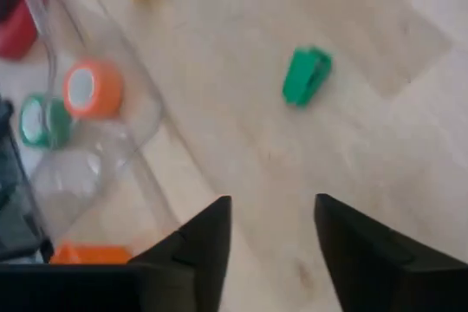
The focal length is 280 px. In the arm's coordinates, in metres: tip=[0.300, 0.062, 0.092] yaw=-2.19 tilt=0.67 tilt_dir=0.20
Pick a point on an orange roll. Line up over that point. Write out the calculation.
Orange roll: at (93, 82)
Where the gripper would land: (331, 194)
Error right in the image ≈ -0.219 m
Error up in the image ≈ 0.106 m
Image right, in the arm's axes = (cos(yaw), sin(yaw)) = (cos(-2.19), sin(-2.19)) = (-0.580, -0.814)
Image up, in the arm's axes = (-sin(yaw), cos(yaw)) = (0.814, -0.580)
Move = error right * image right + error up * image up = -0.219 * (-0.580, -0.814) + 0.106 * (0.814, -0.580) = (0.213, 0.117) m
Target = tip + move = (0.300, 0.062) + (0.213, 0.117) = (0.513, 0.179) m
Length of the move = sqrt(0.213^2 + 0.117^2) = 0.243 m
Lined up before moving (within 0.02 m)? 0.243 >= 0.02, so no
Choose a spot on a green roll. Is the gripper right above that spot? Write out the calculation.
Green roll: at (41, 138)
Where the gripper would land: (331, 194)
Error right in the image ≈ -0.311 m
Error up in the image ≈ 0.057 m
Image right, in the arm's axes = (cos(yaw), sin(yaw)) = (cos(-2.19), sin(-2.19)) = (-0.580, -0.814)
Image up, in the arm's axes = (-sin(yaw), cos(yaw)) = (0.814, -0.580)
Move = error right * image right + error up * image up = -0.311 * (-0.580, -0.814) + 0.057 * (0.814, -0.580) = (0.227, 0.220) m
Target = tip + move = (0.300, 0.062) + (0.227, 0.220) = (0.527, 0.282) m
Length of the move = sqrt(0.227^2 + 0.220^2) = 0.316 m
Lined up (within 0.02 m)? 0.316 >= 0.02, so no
